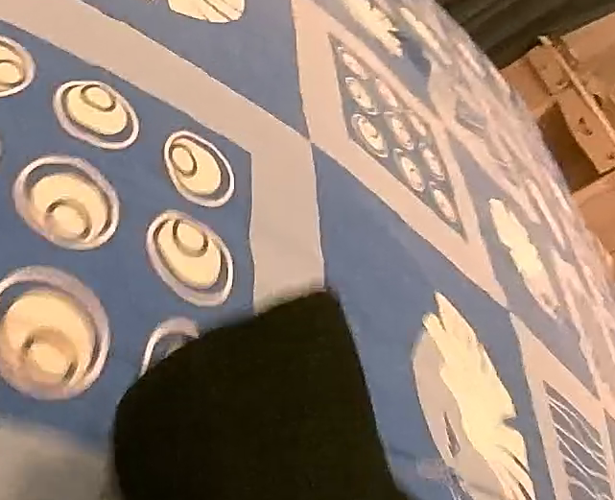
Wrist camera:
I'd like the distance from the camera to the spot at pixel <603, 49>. 2.993 meters
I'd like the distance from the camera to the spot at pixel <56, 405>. 0.132 meters
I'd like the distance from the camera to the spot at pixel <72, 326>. 0.149 meters
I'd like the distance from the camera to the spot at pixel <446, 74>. 0.829 meters
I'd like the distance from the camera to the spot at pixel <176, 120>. 0.242 meters
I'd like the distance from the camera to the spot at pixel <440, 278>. 0.366 meters
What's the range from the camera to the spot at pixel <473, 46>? 1.434 meters
